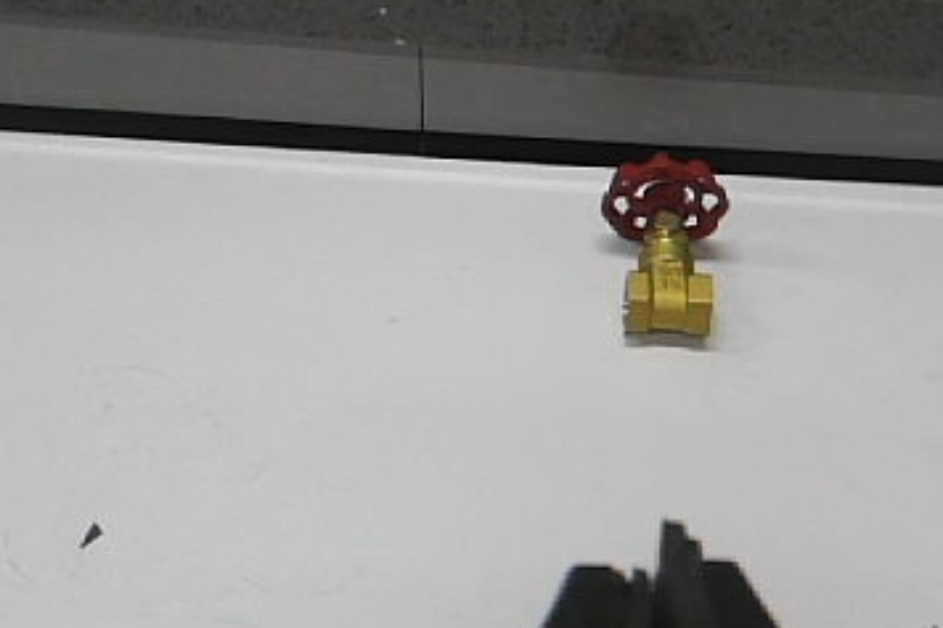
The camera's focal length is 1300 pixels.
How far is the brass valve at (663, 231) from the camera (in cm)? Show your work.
Actual span: about 7.2 cm
Opposite edges: (659, 328), (667, 153)
Apparent span = sqrt((667 - 659)^2 + (328 - 153)^2) = 175 px
Distance = focal length * actual span / apparent span = 1300 * 7.2 / 175 = 53.5 cm
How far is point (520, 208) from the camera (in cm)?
57.1
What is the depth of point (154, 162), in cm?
57.1
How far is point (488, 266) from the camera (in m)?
0.537
